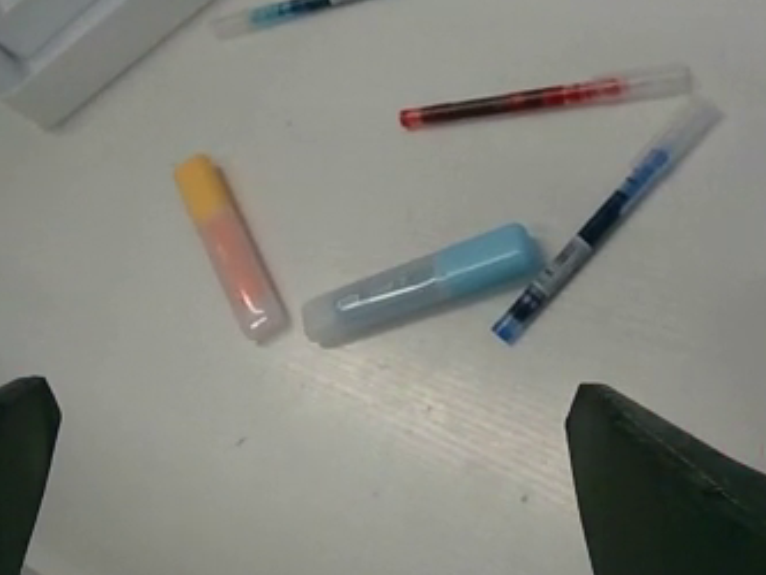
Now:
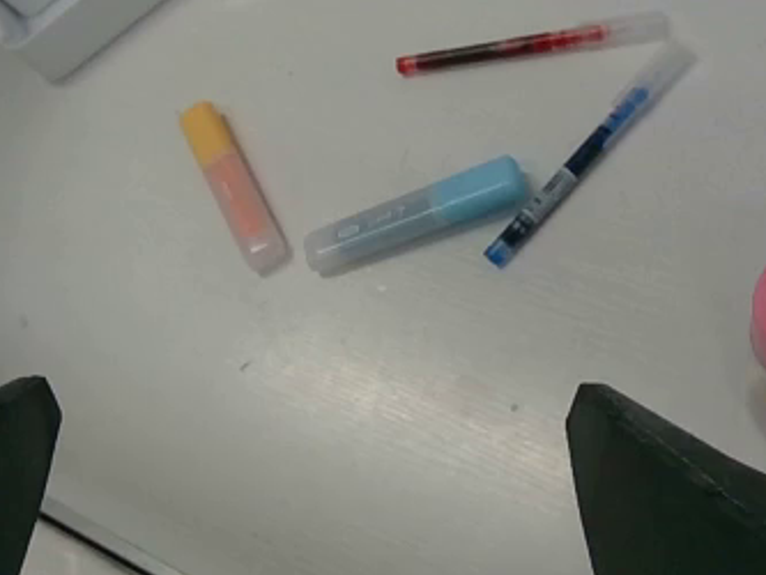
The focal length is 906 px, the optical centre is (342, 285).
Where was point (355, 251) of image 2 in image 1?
[355, 322]
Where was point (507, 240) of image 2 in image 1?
[516, 315]
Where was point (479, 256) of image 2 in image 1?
[486, 331]
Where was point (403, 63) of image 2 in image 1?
[407, 116]
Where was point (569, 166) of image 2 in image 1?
[583, 235]
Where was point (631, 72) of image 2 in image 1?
[650, 131]
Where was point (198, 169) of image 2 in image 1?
[194, 226]
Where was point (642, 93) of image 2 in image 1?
[663, 154]
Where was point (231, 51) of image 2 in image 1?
[228, 99]
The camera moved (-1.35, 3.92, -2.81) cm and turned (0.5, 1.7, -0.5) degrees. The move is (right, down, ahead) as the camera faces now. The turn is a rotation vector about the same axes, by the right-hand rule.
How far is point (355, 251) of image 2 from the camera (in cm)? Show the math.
Match in image 1: (355, 322)
Lens distortion: small
With the camera's turn undone = (355, 322) rotated by (-0.5, -1.7, 0.5) degrees = (328, 330)
Shift in y = 330 − 251 = 79 px
Pixels from centre = 330 − 285 = 45 px
Depth = (focal length × move down − pixels from centre × move ahead) ÷ shift = (906 × 3.92 − 45 × (-2.81)) ÷ 79 = (3551.52 − (-126.45)) ÷ 79 = 3677.97 ÷ 79 = 46.6 cm
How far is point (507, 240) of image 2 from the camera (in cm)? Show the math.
Match in image 1: (516, 315)
Lens distortion: small
With the camera's turn undone = (516, 315) rotated by (-0.5, -1.7, 0.5) degrees = (488, 324)
Shift in y = 324 − 240 = 84 px
Pixels from centre = 324 − 285 = 39 px
Depth = (focal length × move down − pixels from centre × move ahead) ÷ shift = (906 × 3.92 − 39 × (-2.81)) ÷ 84 = (3551.52 − (-109.59)) ÷ 84 = 3661.11 ÷ 84 = 43.6 cm
